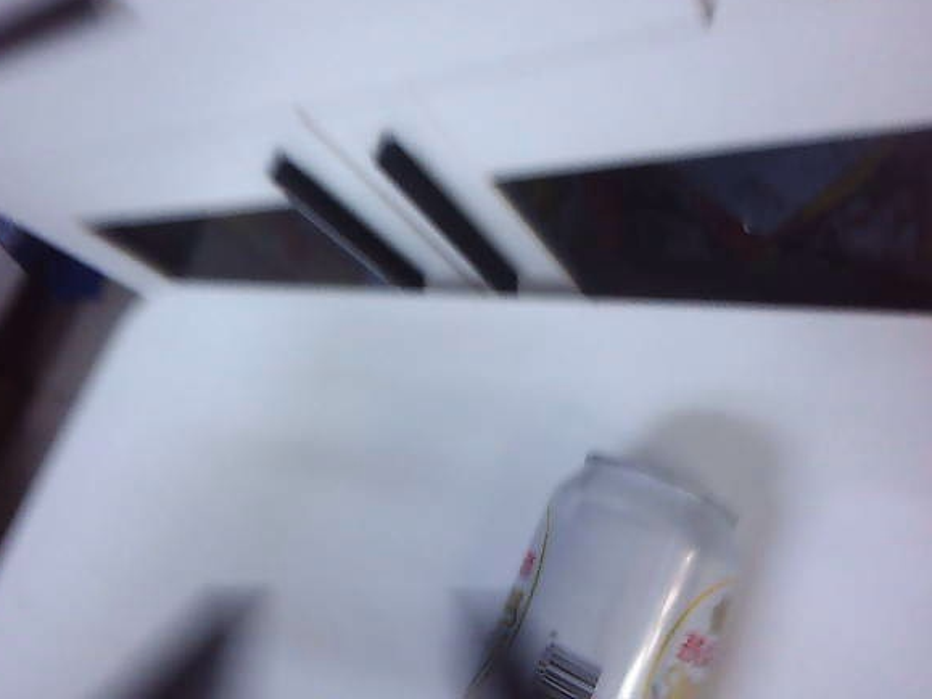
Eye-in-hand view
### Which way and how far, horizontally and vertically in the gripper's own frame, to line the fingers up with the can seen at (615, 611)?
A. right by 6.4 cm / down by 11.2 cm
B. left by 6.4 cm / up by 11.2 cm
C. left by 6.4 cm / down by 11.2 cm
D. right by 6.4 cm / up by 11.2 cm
A

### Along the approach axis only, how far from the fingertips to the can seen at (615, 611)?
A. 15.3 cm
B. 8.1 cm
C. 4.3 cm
B

